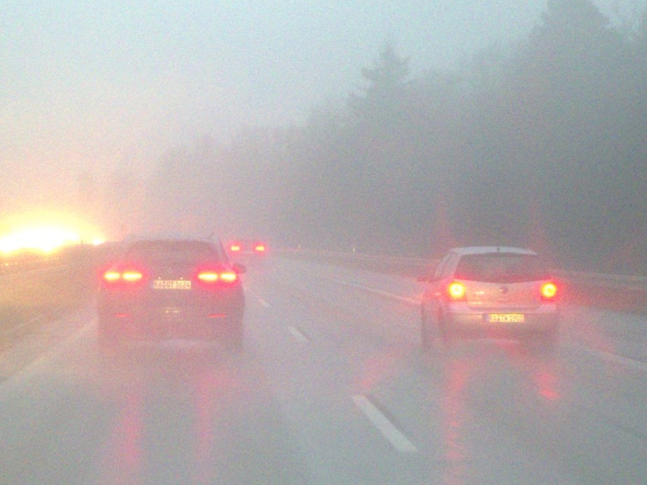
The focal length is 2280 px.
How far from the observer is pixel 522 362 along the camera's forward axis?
1164 inches

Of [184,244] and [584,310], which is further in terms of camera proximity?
[584,310]

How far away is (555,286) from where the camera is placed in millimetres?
29622

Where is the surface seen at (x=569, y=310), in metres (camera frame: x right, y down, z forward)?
(3.19, 0.88, 29.75)

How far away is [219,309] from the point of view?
27.4 meters

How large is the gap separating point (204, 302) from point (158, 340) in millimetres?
716

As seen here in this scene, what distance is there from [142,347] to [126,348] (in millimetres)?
185

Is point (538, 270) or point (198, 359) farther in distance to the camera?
point (538, 270)

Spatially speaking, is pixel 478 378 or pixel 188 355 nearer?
pixel 188 355

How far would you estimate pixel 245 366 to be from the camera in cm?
2741

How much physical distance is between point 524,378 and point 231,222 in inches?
188

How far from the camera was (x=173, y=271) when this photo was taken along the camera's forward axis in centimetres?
2743

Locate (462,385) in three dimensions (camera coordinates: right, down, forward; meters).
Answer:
(1.80, 1.84, 29.61)

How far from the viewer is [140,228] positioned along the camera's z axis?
27384 millimetres

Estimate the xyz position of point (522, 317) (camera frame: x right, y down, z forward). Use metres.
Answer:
(2.58, 0.96, 29.65)

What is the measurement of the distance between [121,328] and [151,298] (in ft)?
1.69

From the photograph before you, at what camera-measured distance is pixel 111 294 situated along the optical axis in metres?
27.2

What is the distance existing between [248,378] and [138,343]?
1410mm

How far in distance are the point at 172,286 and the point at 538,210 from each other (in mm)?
5291

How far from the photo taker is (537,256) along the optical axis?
1173 inches

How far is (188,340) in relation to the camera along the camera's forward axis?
27392 mm
